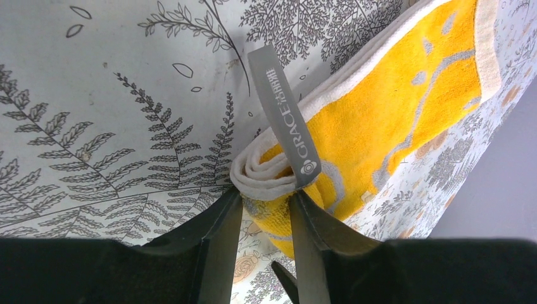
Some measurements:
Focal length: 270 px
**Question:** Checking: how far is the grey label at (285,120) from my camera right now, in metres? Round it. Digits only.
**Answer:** 0.12

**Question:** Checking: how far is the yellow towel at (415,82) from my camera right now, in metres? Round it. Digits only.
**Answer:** 0.19

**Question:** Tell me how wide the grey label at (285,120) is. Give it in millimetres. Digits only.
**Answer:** 14

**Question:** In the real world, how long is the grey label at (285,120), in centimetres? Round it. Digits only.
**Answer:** 6

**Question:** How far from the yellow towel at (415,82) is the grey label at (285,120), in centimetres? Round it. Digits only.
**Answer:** 12

